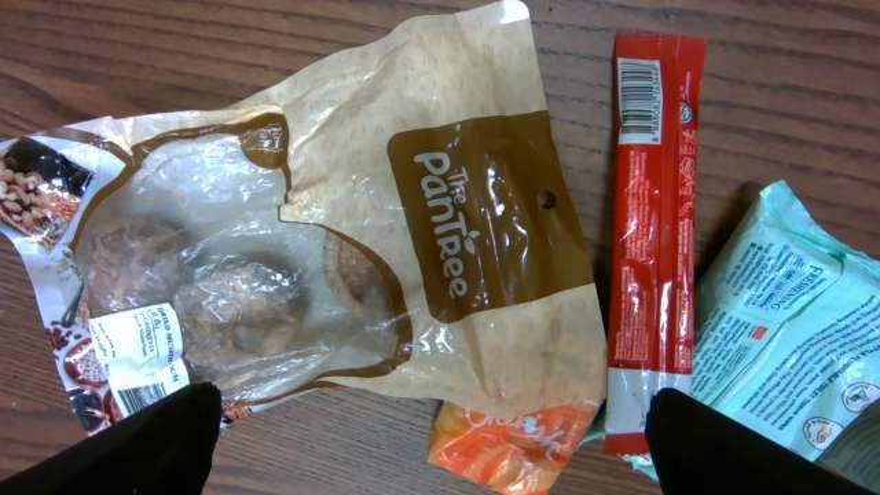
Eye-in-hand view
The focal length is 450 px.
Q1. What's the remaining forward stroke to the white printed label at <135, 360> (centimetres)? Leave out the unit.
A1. 6.9

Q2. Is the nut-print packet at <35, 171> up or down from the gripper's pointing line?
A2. up

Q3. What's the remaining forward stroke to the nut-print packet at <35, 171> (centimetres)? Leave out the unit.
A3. 9.9

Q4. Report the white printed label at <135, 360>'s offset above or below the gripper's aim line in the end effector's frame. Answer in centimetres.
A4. 4.4 down

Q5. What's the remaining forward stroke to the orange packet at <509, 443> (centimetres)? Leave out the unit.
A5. 5.8

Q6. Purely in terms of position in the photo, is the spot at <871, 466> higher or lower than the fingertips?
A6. lower

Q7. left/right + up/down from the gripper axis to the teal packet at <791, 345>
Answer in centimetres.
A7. 12.7 right, 2.7 down

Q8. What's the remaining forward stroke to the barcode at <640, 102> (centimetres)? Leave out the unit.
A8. 9.8

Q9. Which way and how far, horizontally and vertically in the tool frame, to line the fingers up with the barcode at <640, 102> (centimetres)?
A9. 7.4 right, 5.1 up

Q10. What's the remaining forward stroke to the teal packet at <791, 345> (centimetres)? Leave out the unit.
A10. 5.9

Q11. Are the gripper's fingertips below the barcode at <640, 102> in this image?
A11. yes

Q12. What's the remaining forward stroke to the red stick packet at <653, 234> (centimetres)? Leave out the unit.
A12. 7.7

